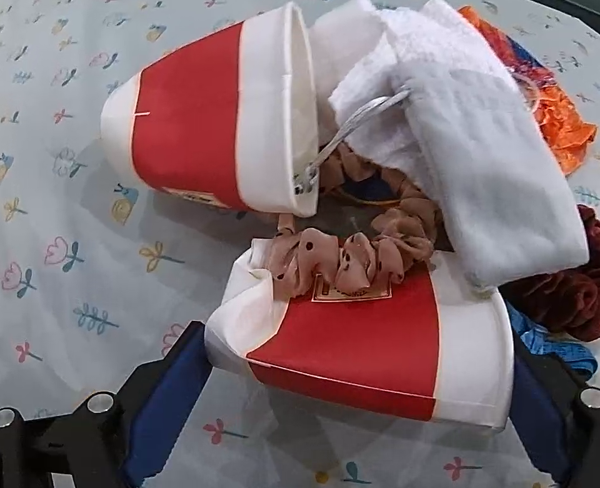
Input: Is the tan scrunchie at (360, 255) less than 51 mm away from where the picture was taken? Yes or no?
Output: No
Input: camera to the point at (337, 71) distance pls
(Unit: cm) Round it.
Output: 14 cm
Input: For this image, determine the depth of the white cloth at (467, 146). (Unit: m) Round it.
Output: 0.12 m
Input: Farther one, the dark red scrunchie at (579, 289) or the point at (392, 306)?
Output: The dark red scrunchie at (579, 289)
